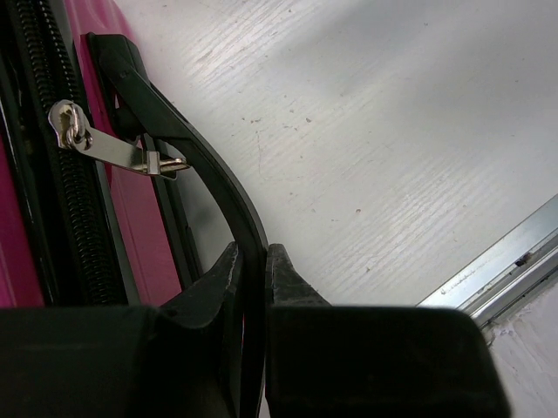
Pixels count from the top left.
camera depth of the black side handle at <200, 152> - 13.2 cm
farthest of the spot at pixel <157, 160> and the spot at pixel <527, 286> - the spot at pixel <527, 286>
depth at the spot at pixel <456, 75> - 21.0 cm
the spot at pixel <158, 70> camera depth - 21.9 cm
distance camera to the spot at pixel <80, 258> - 11.9 cm
